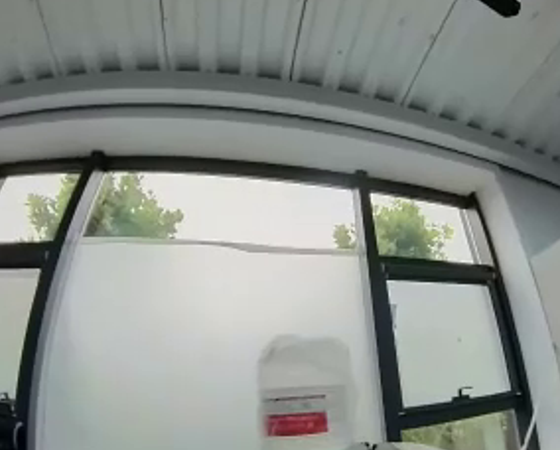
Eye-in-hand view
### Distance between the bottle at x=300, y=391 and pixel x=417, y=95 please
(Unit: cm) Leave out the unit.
186.7

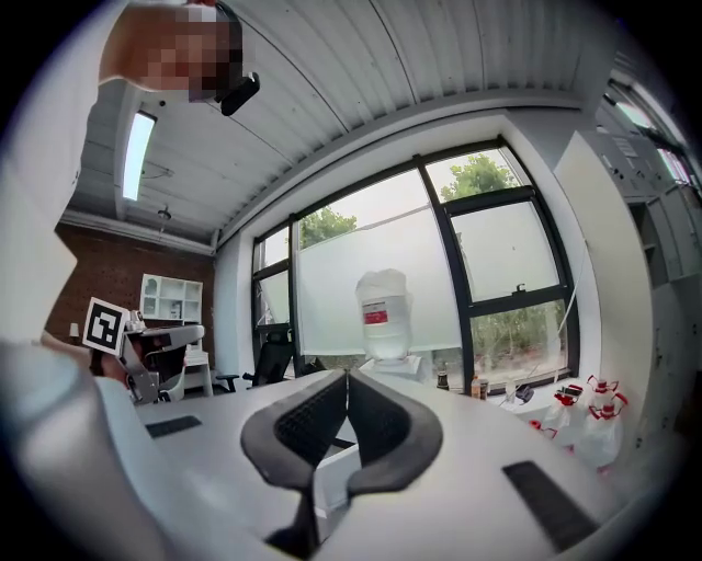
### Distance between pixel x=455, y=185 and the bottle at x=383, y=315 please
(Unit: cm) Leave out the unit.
138.1

